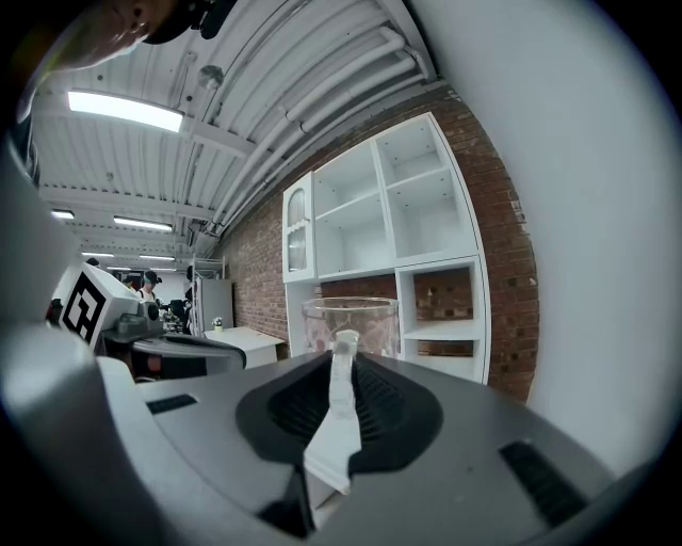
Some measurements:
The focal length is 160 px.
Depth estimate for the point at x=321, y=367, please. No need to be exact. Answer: 4 inches
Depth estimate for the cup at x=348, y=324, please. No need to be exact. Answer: 5 inches
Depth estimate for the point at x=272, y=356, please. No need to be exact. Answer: 55 inches
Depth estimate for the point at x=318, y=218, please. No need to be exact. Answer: 33 inches
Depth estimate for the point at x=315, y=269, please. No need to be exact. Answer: 33 inches
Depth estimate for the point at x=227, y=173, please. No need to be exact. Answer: 75 inches
